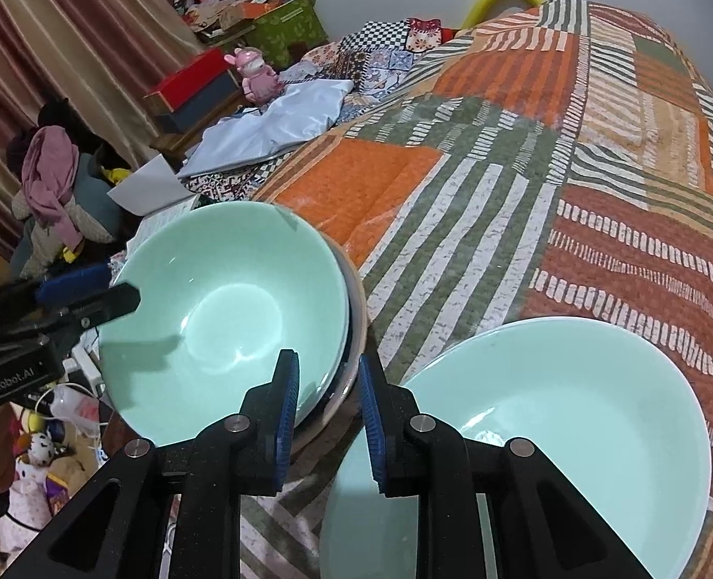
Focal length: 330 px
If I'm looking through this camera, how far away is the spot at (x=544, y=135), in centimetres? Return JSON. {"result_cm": 25.2}
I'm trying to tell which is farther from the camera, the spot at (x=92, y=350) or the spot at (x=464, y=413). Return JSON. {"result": "spot at (x=92, y=350)"}
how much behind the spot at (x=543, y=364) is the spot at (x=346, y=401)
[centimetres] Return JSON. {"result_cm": 3.9}
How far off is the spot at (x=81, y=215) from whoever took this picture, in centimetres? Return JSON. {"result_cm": 77.1}
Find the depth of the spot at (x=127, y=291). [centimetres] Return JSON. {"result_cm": 14.7}
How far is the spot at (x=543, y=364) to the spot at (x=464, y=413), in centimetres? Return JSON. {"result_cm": 4.4}
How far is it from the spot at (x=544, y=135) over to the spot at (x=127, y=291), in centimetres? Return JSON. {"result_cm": 35.5}
